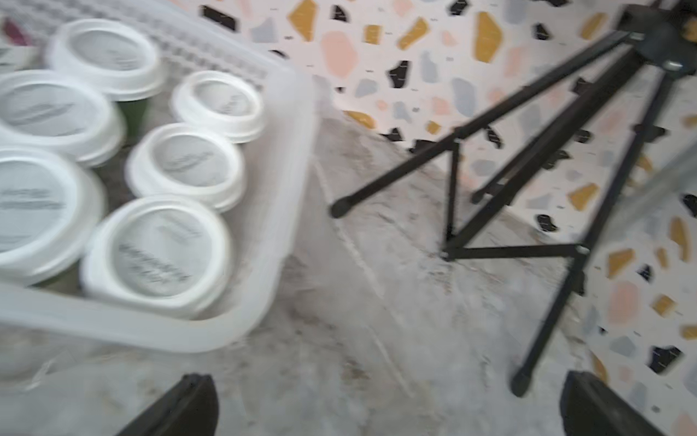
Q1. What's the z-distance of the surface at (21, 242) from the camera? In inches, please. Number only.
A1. 7.9

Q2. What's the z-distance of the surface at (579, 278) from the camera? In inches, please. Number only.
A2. 12.1

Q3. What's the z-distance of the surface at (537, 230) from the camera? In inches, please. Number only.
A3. 24.0

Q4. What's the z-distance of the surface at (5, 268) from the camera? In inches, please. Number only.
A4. 7.6

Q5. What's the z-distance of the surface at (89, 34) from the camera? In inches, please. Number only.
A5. 11.3

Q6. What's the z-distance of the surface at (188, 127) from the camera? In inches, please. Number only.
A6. 11.0

